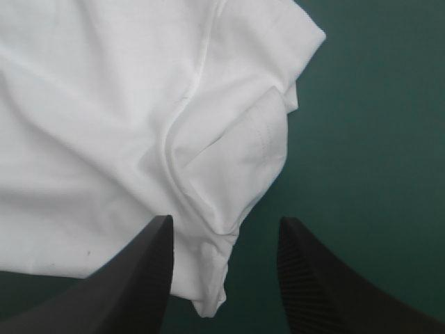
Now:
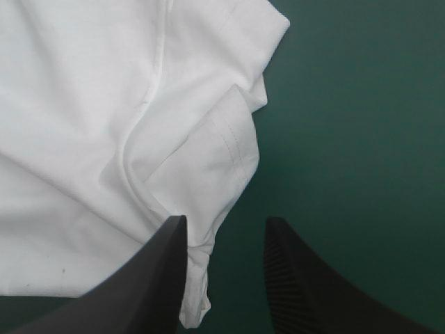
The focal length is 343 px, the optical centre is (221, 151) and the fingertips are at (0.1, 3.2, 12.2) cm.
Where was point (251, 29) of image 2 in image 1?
[291, 38]
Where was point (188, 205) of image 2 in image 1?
[219, 194]
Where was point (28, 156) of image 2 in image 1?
[72, 139]
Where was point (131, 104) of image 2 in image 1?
[172, 99]
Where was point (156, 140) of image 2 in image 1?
[195, 132]
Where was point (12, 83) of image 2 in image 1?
[63, 71]
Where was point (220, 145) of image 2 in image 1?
[256, 140]
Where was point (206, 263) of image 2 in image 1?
[229, 253]
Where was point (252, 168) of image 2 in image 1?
[279, 166]
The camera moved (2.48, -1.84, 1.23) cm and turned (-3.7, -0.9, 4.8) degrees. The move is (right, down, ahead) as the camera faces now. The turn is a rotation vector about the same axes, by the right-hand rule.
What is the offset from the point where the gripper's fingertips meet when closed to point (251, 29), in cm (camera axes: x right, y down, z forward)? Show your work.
Match in image 1: (291, 38)
Lens distortion: small
With the camera's turn undone = (291, 38) rotated by (3.7, 0.9, -4.8) degrees = (287, 7)
Parallax in x = 287 - 251 = 36 px
Pixels from centre = 287 - 221 = 66 px
Depth = (focal length * move right - pixels from centre * move ahead) / parallax = (343 * 2.48 - 66 * 1.23) / 36 = (850.64 - 81.18) / 36 = 769.46 / 36 = 21.4 cm
Right of the camera = (x - centre x) * depth / focal length = (251 - 221) * 21.4 / 343 = 1.9 cm
Down from the camera = (y - centre y) * depth / focal length = (29 - 151) * 21.4 / 343 = -7.6 cm
Offset = (right, down, depth) - fingertips = (1.9, -7.6, 21.4) - (0.1, 3.2, 12.2) = (1.8, -10.8, 9.2) cm
Is that point where the fingertips would close? no
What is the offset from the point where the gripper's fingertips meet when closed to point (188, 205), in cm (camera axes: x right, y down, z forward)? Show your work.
Match in image 1: (219, 194)
Lens distortion: small
With the camera's turn undone = (219, 194) rotated by (3.7, 0.9, -4.8) degrees = (227, 171)
Parallax in x = 227 - 188 = 39 px
Pixels from centre = 227 - 221 = 6 px
Depth = (focal length * move right - pixels from centre * move ahead) / parallax = (343 * 2.48 - 6 * 1.23) / 39 = (850.64 - 7.38) / 39 = 843.26 / 39 = 21.6 cm
Right of the camera = (x - centre x) * depth / focal length = (188 - 221) * 21.6 / 343 = -2.1 cm
Down from the camera = (y - centre y) * depth / focal length = (205 - 151) * 21.6 / 343 = 3.4 cm
Offset = (right, down, depth) - fingertips = (-2.1, 3.4, 21.6) - (0.1, 3.2, 12.2) = (-2.2, 0.2, 9.4) cm
Is that point where the fingertips would close? no
